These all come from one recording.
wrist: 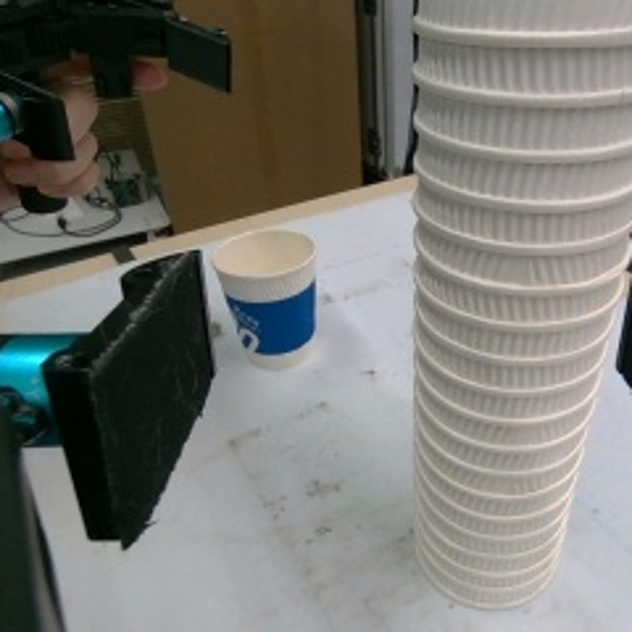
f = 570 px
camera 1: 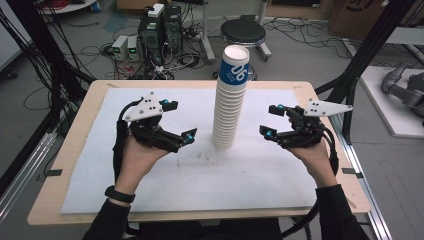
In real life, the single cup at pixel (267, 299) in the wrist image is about 0.11 meters long.
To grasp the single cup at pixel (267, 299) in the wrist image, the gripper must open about 0.06 meters.
